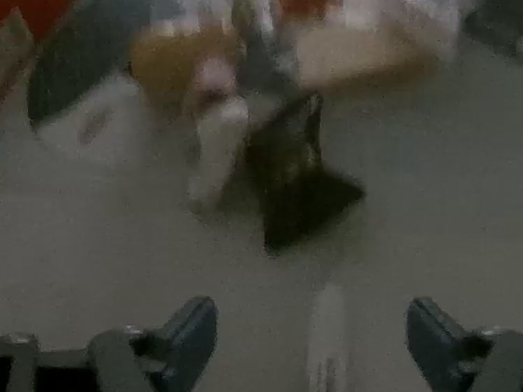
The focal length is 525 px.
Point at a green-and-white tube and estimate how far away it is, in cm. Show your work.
Position in the image: (327, 377)
Endpoints: (306, 368), (349, 367)
Apparent span = √((349 - 306)² + (368 - 367)²) = 43 px
Actual span ≈ 2.0 cm
Depth = focal length × actual span / apparent span = 525 × 2.0 / 43 = 24.4 cm
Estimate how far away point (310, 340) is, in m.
0.239
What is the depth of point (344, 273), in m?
0.258
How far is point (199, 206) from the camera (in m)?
0.286
